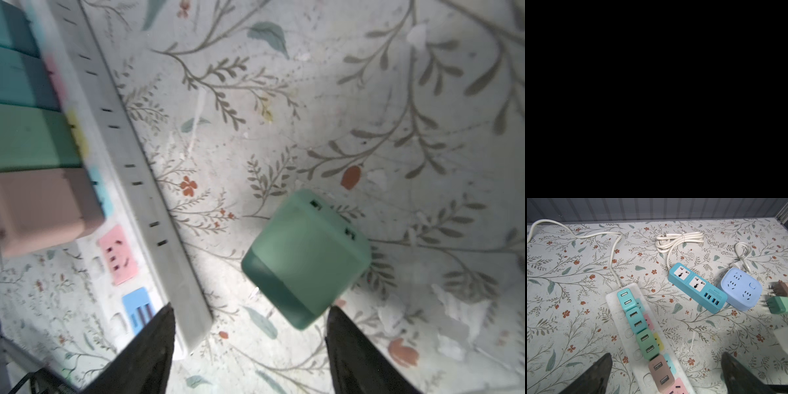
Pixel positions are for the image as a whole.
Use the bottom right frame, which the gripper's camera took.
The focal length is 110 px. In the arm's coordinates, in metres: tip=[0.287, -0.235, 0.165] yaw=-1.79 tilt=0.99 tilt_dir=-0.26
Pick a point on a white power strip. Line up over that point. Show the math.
White power strip: pixel (611, 301)
Where the gripper would land: (661, 361)
Gap right in the image ≈ -0.113 m
Gap up in the image ≈ 0.111 m
Image right, in the arm's axes = (cos(yaw), sin(yaw)) = (cos(-1.79), sin(-1.79)) = (-0.217, -0.976)
Image up, in the arm's axes = (-sin(yaw), cos(yaw)) = (0.976, -0.217)
Move = gap right × image right + gap up × image up = -0.113 × (-0.217, -0.976) + 0.111 × (0.976, -0.217) = (0.133, 0.086) m
Target = tip + move = (0.287, -0.235) + (0.133, 0.086) = (0.420, -0.149) m
Length of the move = √(0.133² + 0.086²) = 0.158 m
Lined up before moving (within 0.02 m)? 0.158 ≥ 0.02, so no
